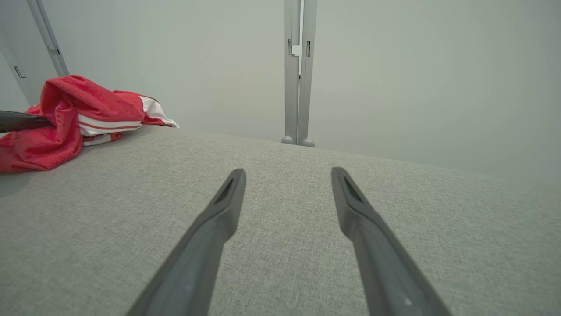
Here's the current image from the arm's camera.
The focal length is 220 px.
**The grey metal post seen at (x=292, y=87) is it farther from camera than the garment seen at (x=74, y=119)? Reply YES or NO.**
YES

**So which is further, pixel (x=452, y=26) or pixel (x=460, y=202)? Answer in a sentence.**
Looking at pixel (x=452, y=26) and pixel (x=460, y=202), the one further back is pixel (x=452, y=26).

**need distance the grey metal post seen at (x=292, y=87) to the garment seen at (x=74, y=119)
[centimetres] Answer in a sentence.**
Taking depth into account, the grey metal post seen at (x=292, y=87) and the garment seen at (x=74, y=119) are 46 centimetres apart.

